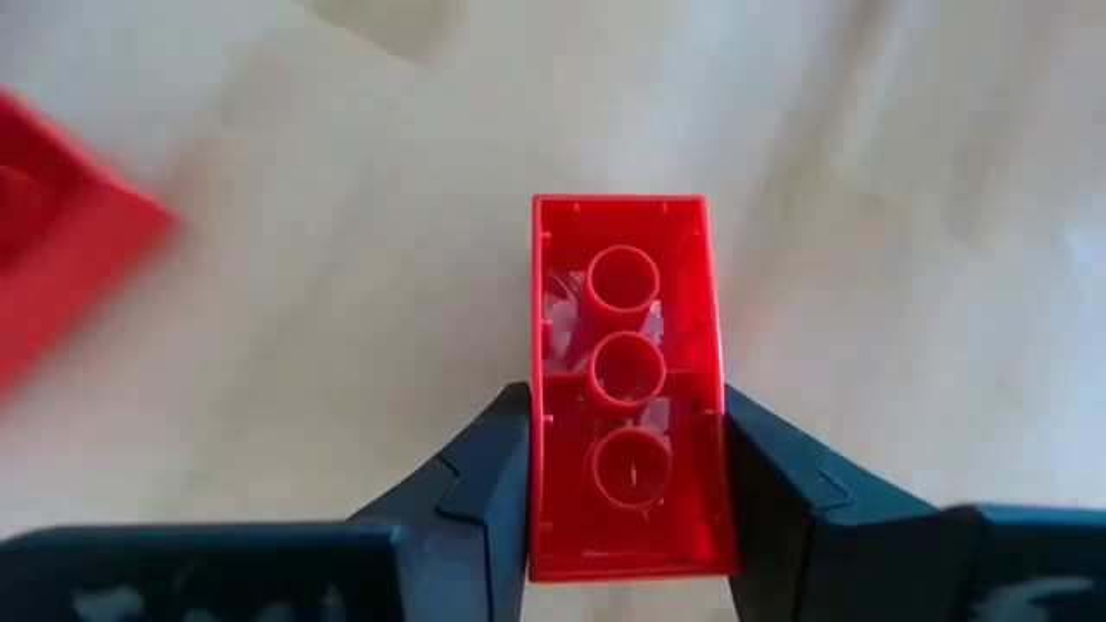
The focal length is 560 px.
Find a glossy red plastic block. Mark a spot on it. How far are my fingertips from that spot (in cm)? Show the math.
Where the fingertips would meet: pixel (620, 409), depth ≈ 10.9 cm
Glossy red plastic block: pixel (631, 520), depth ≈ 8.8 cm
Ahead = object depth - fingertip depth = 8.8 - 10.9 = -2.1 cm
Right of the fingertips ≈ 0.0 cm
Down from the fingertips ≈ 1.4 cm
Distance = √(ahead² + right² + down²) = √((-2.1)² + 0.0² + 1.4²) = 2.5 cm
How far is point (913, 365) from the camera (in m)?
0.125
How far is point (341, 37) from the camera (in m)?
0.132
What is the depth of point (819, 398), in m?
0.122
